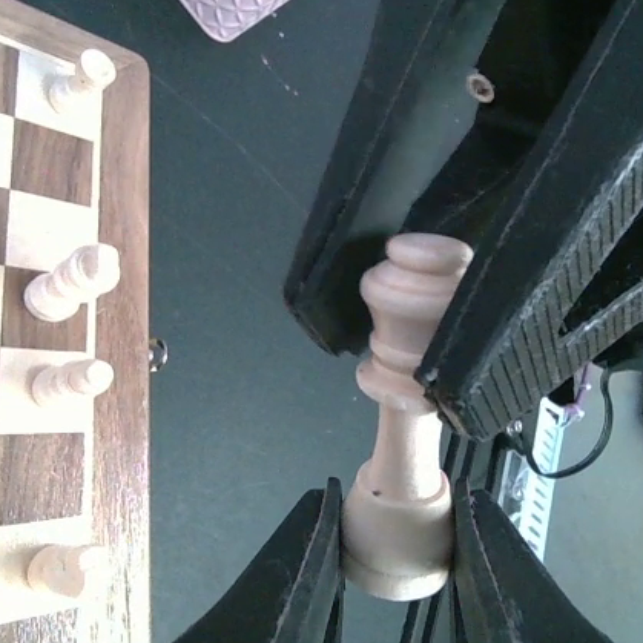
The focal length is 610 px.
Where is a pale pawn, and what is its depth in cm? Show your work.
Location: (88, 275)
Edge pixels: (61, 263), (87, 301)
Size in the image = √((87 - 61)² + (301 - 263)²) = 46 px
Physical size ≈ 1.5 cm
Distance = focal length × physical size / size in the image = 610 × 1.5 / 46 = 19.9 cm
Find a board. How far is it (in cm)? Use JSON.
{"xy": [16, 183], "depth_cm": 22.9}
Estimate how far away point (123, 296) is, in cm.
25.1
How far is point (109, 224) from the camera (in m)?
0.25
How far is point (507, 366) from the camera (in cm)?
6.3
